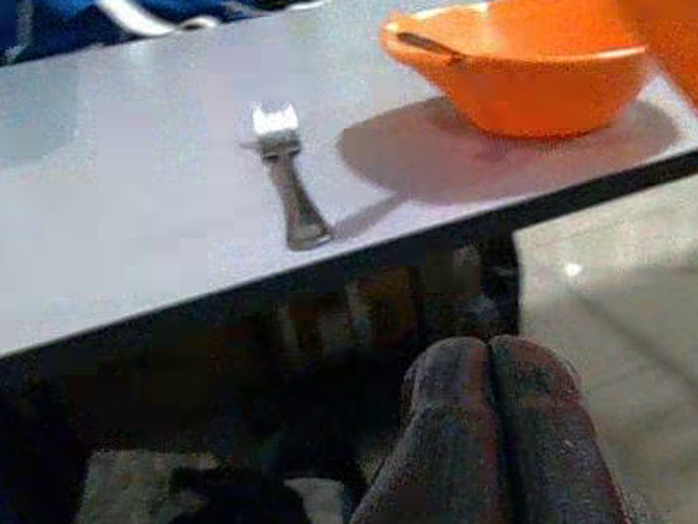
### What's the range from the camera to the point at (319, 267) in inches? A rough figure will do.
12 inches

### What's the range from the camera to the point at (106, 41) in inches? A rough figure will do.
38 inches

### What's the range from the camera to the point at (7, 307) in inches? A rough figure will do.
12 inches

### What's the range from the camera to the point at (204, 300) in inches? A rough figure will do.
11 inches

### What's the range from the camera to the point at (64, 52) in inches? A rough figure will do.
38 inches

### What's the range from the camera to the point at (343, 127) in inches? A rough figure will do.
18 inches

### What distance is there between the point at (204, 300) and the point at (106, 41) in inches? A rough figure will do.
31 inches

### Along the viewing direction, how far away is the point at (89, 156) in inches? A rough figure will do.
19 inches

